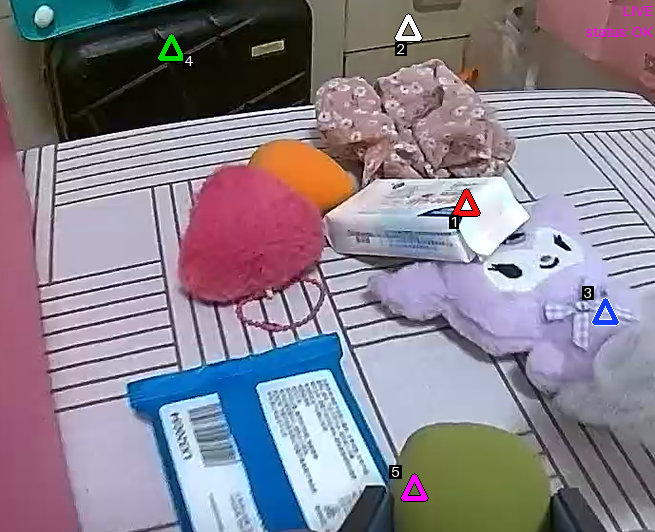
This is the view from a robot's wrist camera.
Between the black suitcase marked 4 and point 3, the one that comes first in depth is point 3.
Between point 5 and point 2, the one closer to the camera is point 5.
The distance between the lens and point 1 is 27.8 cm.
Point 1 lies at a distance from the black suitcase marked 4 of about 65.2 cm.
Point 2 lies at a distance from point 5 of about 117.3 cm.
